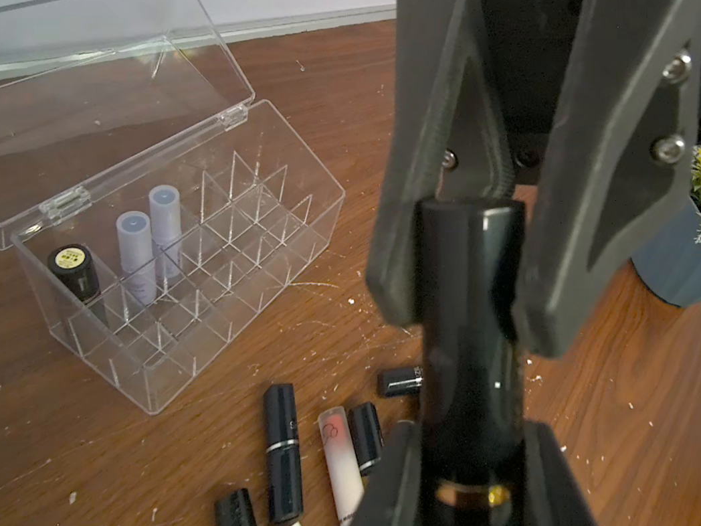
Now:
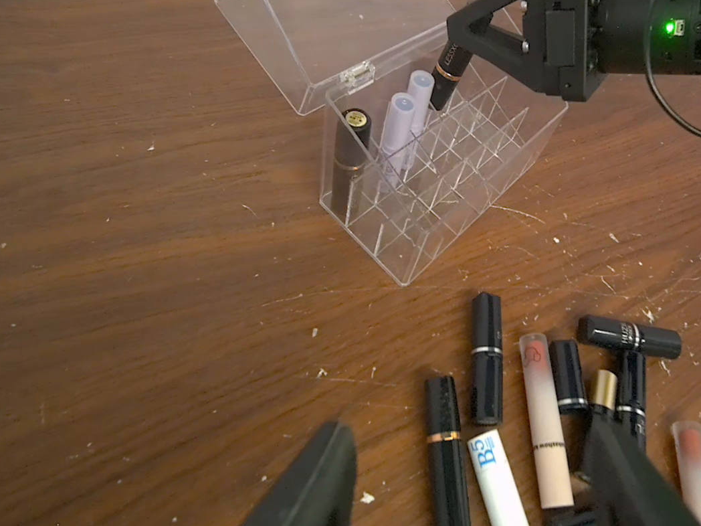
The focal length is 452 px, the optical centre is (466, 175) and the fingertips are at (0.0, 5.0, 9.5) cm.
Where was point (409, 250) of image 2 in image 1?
[169, 368]
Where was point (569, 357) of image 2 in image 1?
[367, 419]
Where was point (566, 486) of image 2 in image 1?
out of view
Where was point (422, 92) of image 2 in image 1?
[161, 208]
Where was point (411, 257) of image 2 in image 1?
[173, 375]
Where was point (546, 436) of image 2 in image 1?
[348, 508]
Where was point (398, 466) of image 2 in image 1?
out of view
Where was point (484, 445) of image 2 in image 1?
out of view
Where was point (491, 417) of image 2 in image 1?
[290, 513]
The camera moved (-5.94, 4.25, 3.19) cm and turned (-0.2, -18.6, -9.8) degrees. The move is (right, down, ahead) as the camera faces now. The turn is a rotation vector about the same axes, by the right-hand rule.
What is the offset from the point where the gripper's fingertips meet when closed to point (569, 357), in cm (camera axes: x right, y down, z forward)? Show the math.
Same point in image 1: (367, 419)
Lens distortion: small
Without the rotation = (367, 419) rotated by (0.2, 18.6, 9.8) degrees = (476, 402)
Parallax in x = 476 - 569 = -93 px
Pixels from centre = 476 - 466 = 10 px
Depth = (focal length · move right - pixels from centre · move ahead) / parallax = (452 · (-5.94) - 10 · 3.19) / (-93) = (-2684.88 - 31.9) / (-93) = -2716.78 / (-93) = 29.2 cm
Right of the camera ≈ 6.6 cm
Down from the camera ≈ 10.9 cm
From the fingertips = (right, down, depth) - fingertips = (6.6, 10.9, 29.2) - (0.0, 5.0, 9.5) = (6.6, 5.9, 19.7) cm
Would the fingertips close on that exact spot? no
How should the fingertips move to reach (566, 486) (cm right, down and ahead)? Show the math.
Same point in image 1: out of view, so can't triangulate
Depth ≈ 25.4 cm
Right of the camera ≈ 5.6 cm
Down from the camera ≈ 16.3 cm
From the fingertips = (right, down, depth) - fingertips = (5.6, 16.3, 25.4) - (0.0, 5.0, 9.5) = (5.6, 11.3, 15.9) cm
Would the fingertips close on that exact spot? no
